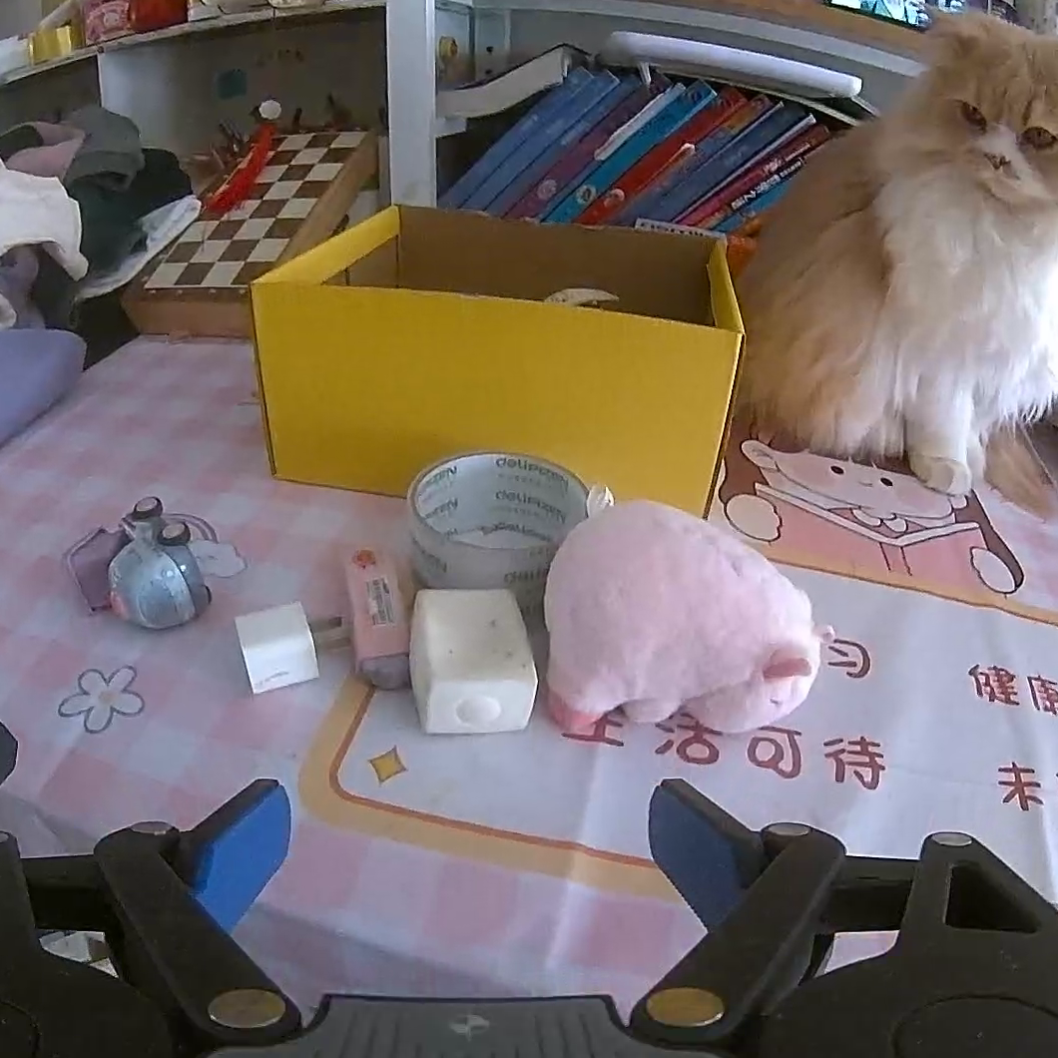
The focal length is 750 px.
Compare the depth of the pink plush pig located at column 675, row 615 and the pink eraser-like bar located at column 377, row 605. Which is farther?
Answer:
pink eraser-like bar
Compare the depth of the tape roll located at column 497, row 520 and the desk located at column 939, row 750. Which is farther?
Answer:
tape roll
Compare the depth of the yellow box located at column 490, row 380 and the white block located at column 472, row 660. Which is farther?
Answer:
yellow box
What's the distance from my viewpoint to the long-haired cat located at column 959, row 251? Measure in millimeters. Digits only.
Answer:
303
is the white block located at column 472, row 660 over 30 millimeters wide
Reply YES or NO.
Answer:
YES
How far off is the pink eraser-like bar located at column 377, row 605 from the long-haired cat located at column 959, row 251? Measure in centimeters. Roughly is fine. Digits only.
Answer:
36
